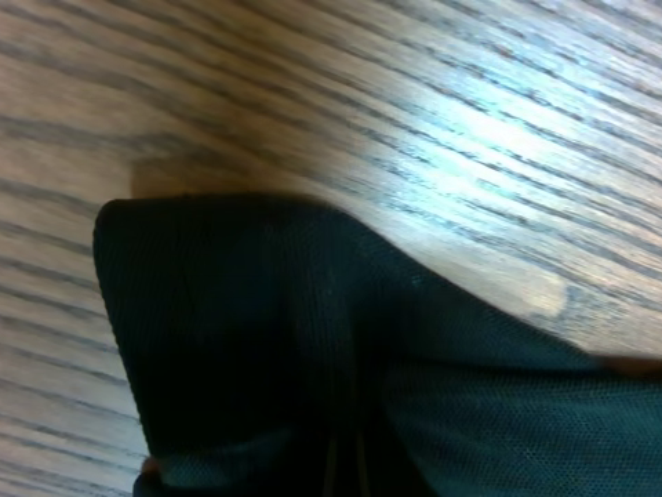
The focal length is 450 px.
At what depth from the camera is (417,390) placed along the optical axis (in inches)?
3.74

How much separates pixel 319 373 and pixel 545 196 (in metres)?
0.057

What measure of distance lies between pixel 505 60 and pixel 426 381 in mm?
65

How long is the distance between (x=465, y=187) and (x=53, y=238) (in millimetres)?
79

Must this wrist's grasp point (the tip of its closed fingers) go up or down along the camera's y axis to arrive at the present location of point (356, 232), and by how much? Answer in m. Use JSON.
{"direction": "up", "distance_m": 0.037}

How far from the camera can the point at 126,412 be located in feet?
0.322

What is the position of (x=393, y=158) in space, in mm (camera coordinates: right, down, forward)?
(12, -17, 83)

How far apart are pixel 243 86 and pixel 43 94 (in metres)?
0.035

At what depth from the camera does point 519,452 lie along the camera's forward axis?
100 millimetres

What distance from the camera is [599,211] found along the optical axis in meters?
0.086

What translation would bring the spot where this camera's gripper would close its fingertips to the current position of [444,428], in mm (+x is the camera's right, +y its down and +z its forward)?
(23, 6, 3)

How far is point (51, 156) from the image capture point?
8.3 cm

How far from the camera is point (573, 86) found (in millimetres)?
79

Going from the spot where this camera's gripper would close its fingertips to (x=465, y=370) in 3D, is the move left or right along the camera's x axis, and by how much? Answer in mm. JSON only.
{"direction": "right", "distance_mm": 26}

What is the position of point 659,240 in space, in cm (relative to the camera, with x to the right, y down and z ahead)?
(6.7, -0.2, 8.7)

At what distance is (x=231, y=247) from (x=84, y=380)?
45mm

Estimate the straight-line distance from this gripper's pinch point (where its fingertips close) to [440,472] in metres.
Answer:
0.029

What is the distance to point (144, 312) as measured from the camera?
0.089 m

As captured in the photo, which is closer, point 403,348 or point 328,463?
point 328,463

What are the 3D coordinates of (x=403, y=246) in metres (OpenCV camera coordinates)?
(0.014, 0.000, 0.088)

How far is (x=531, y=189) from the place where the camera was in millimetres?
84

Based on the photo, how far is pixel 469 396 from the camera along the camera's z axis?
0.312 feet

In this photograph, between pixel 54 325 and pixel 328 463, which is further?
pixel 54 325
